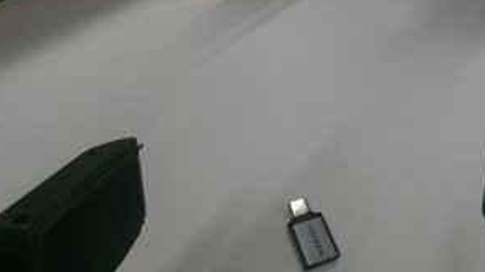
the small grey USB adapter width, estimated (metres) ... 0.013
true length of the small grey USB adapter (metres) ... 0.028
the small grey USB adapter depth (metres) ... 0.139
